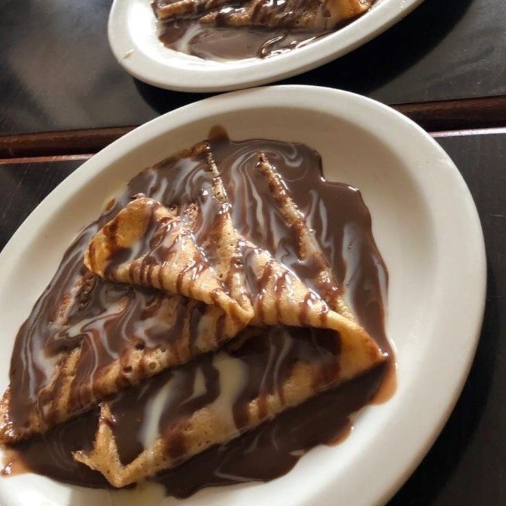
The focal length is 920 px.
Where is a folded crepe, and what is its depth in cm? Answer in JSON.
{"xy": [242, 370], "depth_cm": 46.6}
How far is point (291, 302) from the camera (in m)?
0.46
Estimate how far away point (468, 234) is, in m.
0.45
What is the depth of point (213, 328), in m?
0.47
